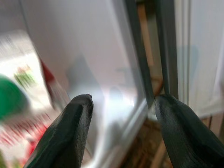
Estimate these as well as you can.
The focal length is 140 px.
Estimate the true distance between the spot at pixel column 93, row 92 and the spot at pixel column 110, row 122. Round it. Around 0.06m.
Estimate the true distance between the spot at pixel column 137, row 95 and the spot at pixel column 179, row 111. Round it. Around 0.11m.
Estimate the true distance between the spot at pixel column 135, row 94 and the spot at pixel column 98, row 100. Round it. Around 0.07m.
Depth ordering question: the spot at pixel column 179, row 111 in front of the spot at pixel column 98, row 100 relative to the camera? Write 1 for yes and 0 for no. 1
Please report the distance between the lens and the spot at pixel column 93, row 92. Round it. 0.23m.
I'd like the distance from the camera to the spot at pixel column 110, row 122. Round it. Estimated at 0.19m.
The spot at pixel column 137, row 95 — depth? Round it. Maybe 0.18m.
